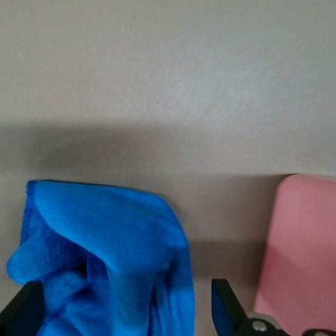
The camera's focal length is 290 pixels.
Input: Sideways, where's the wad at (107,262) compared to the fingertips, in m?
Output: Best guess: 0.011 m to the left.
